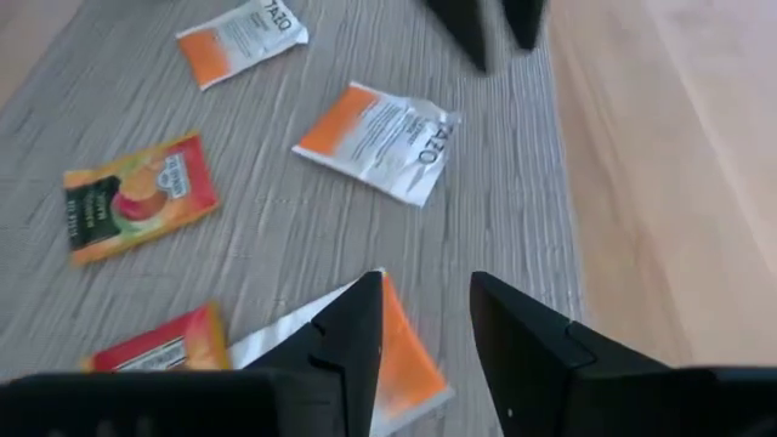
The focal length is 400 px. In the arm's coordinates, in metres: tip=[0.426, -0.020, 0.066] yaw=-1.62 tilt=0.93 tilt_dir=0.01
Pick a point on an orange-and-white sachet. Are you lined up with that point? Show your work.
Orange-and-white sachet: at (395, 353)
Where the gripper would land if lowered straight down: (434, 353)
Gap right in the image: about -0.017 m
Gap up in the image: about -0.001 m
Image right, in the arm's axes = (cos(yaw), sin(yaw)) = (cos(-1.62), sin(-1.62)) = (-0.049, -0.999)
Image up, in the arm's axes = (-sin(yaw), cos(yaw)) = (0.999, -0.049)
Move = gap right * image right + gap up * image up = -0.017 * (-0.049, -0.999) + (-0.001) * (0.999, -0.049) = (0.000, 0.017) m
Goal = tip + move = (0.426, -0.020) + (0.000, 0.017) = (0.426, -0.003) m
Distance to move = sqrt(0.000^2 + 0.017^2) = 0.017 m
Lined up (within 0.02 m)? 0.017 < 0.02, so yes
